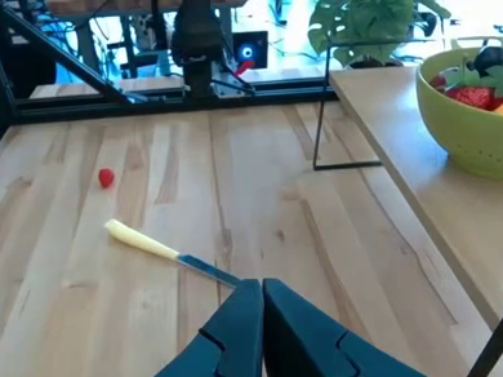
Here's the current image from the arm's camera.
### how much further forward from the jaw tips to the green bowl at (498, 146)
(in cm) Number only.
19.5

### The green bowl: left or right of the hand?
right

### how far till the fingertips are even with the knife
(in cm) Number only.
38.3

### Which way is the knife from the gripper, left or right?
left

